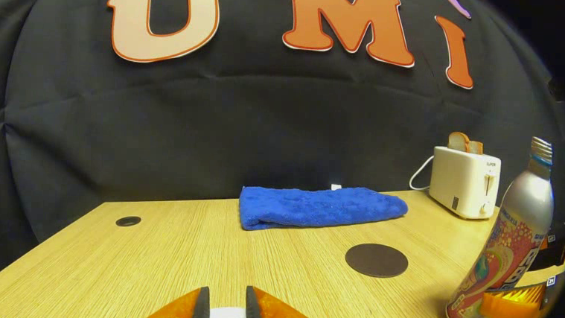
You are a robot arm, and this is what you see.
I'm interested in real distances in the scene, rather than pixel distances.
(1) What's the distance between point (77, 94) and point (282, 156)?
Solution: Approximately 54.4 cm
(2) distance camera point (283, 159)
Solution: Approximately 57.6 cm
(3) how far apart point (283, 159) and point (298, 77)
Solution: Approximately 22.4 cm
